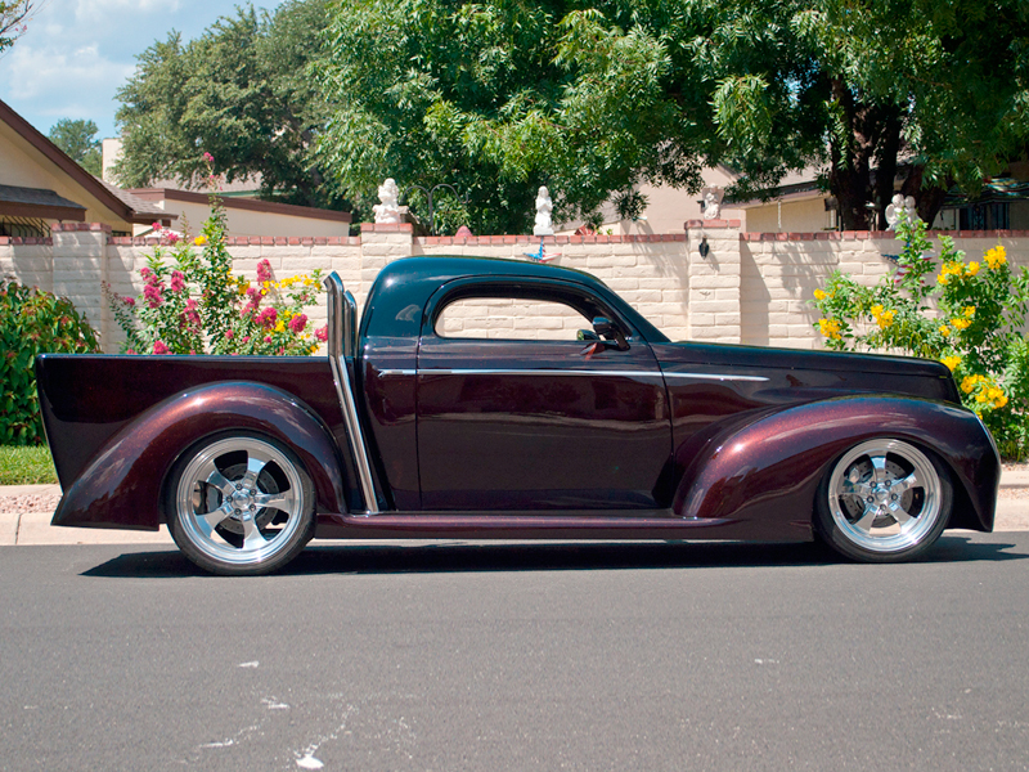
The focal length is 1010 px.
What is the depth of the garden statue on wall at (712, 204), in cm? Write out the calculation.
Opposite edges: (711, 186), (711, 219)
Real size: about 39.6 cm
Size in pixels = 219 - 186 = 33 px
Depth = focal length * real size / size in pixels = 1010 * 39.6 / 33 = 1212.0 cm
